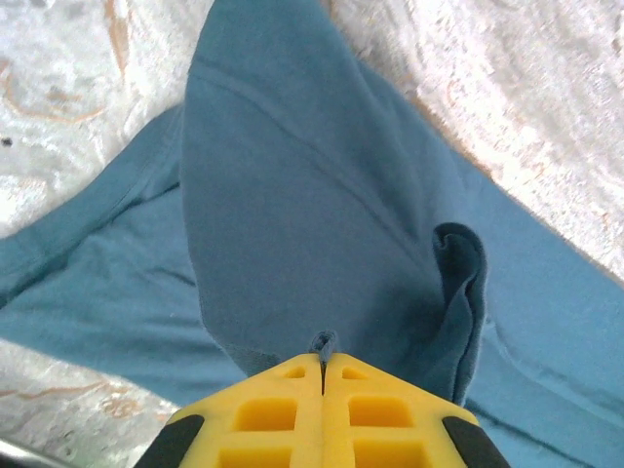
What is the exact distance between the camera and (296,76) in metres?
0.217

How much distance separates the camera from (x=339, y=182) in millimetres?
234

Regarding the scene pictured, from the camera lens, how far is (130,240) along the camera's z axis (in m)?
0.231

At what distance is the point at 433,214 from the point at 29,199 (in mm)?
244

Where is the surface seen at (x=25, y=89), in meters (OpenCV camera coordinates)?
(-0.160, -0.080, 0.208)

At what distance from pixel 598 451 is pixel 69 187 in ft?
1.495

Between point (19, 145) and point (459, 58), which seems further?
point (459, 58)

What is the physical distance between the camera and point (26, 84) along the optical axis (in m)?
0.208

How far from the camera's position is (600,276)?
289mm

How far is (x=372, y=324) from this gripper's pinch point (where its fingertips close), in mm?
155

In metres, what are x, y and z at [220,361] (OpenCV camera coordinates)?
(-0.064, 0.085, 0.256)

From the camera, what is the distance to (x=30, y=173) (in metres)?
0.217

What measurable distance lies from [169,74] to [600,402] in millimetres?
408

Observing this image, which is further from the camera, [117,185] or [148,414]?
[148,414]

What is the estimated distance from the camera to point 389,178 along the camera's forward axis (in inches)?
9.25

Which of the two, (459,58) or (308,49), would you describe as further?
(459,58)

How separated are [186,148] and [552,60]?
239 millimetres

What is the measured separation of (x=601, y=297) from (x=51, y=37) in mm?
405

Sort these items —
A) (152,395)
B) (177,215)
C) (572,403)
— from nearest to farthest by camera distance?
(177,215) → (152,395) → (572,403)

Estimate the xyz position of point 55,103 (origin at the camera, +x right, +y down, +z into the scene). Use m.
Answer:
(-0.146, -0.073, 0.212)

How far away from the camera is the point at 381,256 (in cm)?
24.5

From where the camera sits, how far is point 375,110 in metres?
0.223

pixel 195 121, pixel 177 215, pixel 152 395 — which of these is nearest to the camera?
pixel 195 121

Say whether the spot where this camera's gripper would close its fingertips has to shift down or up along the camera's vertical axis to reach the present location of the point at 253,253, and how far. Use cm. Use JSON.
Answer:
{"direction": "up", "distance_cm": 2.4}

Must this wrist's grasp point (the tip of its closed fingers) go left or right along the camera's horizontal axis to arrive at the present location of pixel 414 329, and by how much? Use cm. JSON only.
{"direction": "right", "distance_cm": 6.1}

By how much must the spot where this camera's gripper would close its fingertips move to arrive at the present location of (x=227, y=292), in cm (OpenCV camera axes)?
(-5.3, -0.1, 12.9)

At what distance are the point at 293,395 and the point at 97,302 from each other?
0.214m
